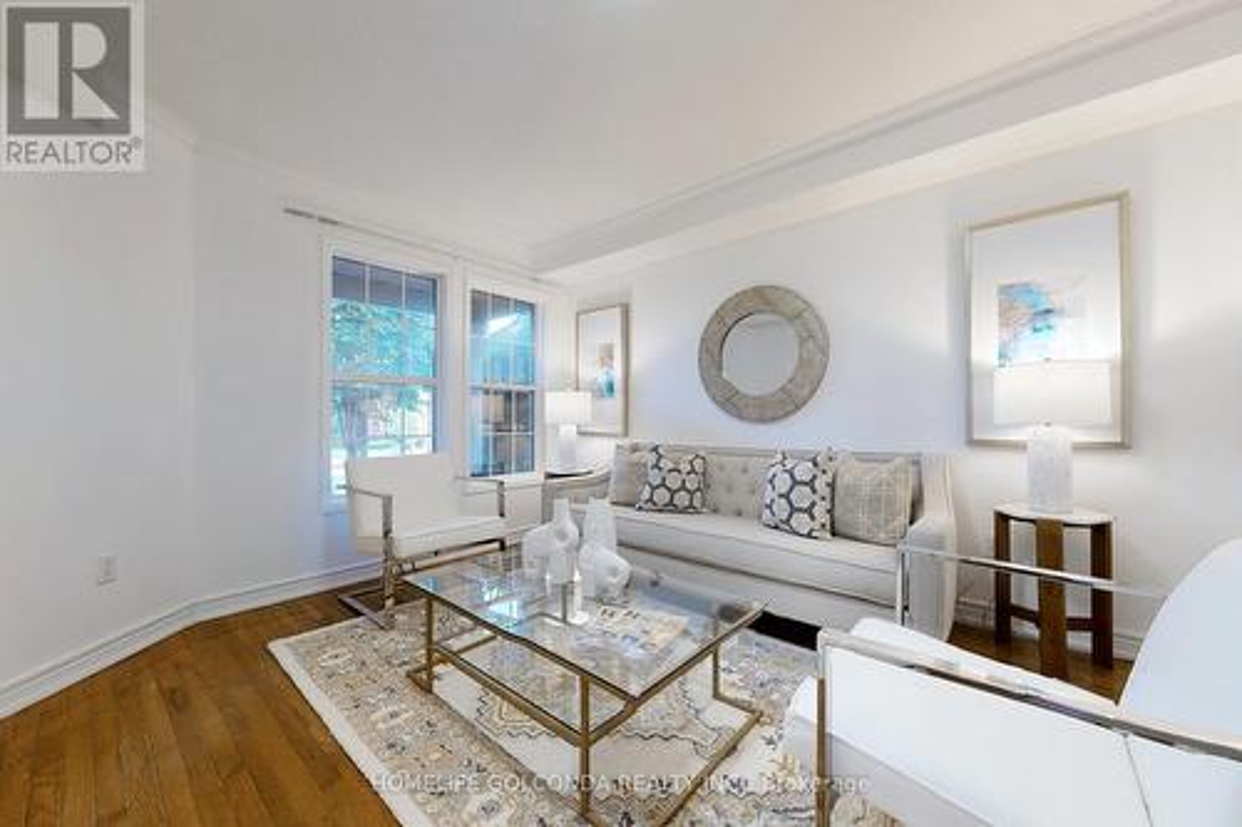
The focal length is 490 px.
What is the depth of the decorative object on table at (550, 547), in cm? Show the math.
Edge pixels: (555, 499), (555, 586)
Actual size ≈ 35.9 cm
Size in the image = 586 - 499 = 87 px
Depth = focal length × actual size / size in the image = 490 × 35.9 / 87 = 202.2 cm
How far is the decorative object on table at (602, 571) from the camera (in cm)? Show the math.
Edge pixels: (599, 543), (599, 600)
Actual size ≈ 22.1 cm
Size in the image = 600 - 543 = 57 px
Depth = focal length × actual size / size in the image = 490 × 22.1 / 57 = 190.0 cm
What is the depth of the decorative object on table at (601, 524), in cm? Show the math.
Edge pixels: (599, 498), (599, 547)
Actual size ≈ 20.0 cm
Size in the image = 547 - 498 = 49 px
Depth = focal length × actual size / size in the image = 490 × 20.0 / 49 = 200.0 cm
